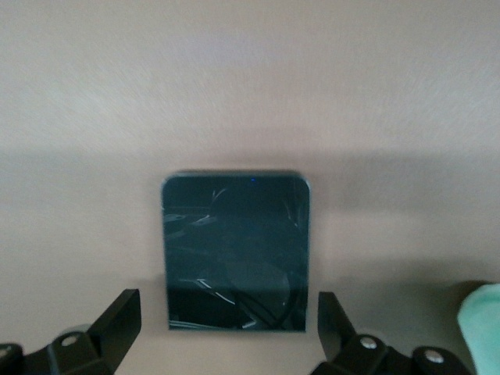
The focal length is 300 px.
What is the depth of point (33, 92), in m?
0.154
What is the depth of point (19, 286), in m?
0.169
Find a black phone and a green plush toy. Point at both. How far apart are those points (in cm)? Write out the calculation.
Black phone: at (235, 250), depth ≈ 15.8 cm
Green plush toy: at (481, 320), depth ≈ 15.1 cm
Difference across the image ≈ 12.9 cm
Depth difference = 15.8 - 15.1 = 0.7 cm
Distance = √(difference across the image² + depth difference²) = √(12.9² + 0.7²) = 12.9 cm
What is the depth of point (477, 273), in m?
0.162
